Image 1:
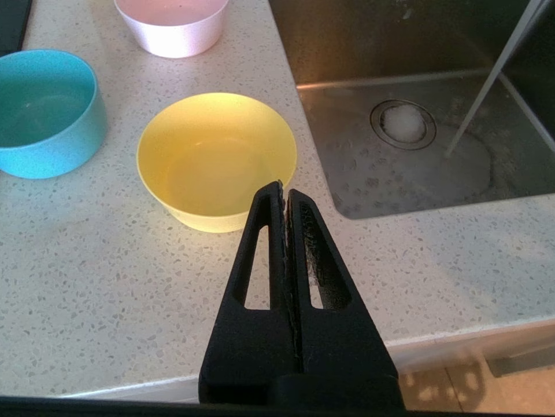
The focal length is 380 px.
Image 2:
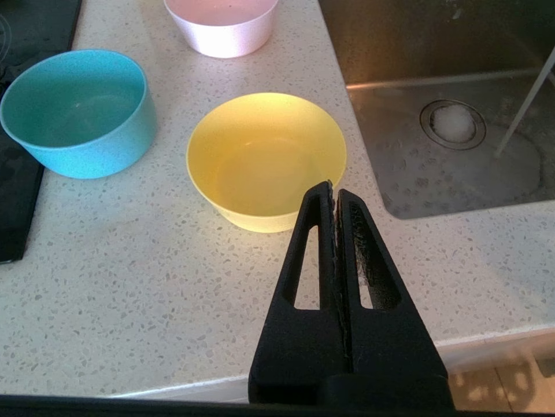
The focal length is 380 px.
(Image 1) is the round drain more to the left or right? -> right
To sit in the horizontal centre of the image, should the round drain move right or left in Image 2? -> left
